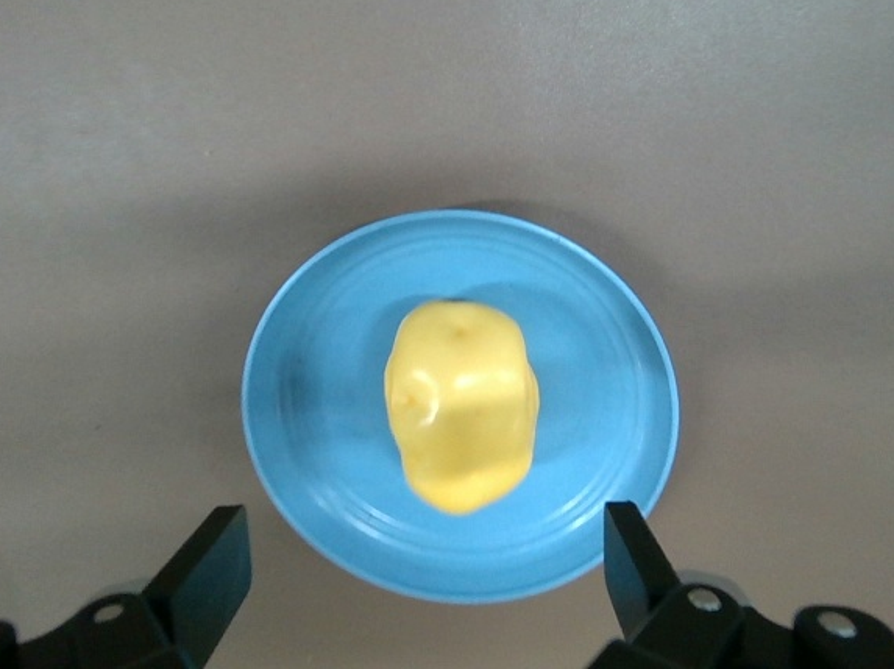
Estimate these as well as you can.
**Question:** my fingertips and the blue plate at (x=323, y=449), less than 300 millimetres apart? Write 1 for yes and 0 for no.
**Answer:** 1

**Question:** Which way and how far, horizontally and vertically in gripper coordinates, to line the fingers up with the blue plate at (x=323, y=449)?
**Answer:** left: 60 millimetres and down: 34 millimetres

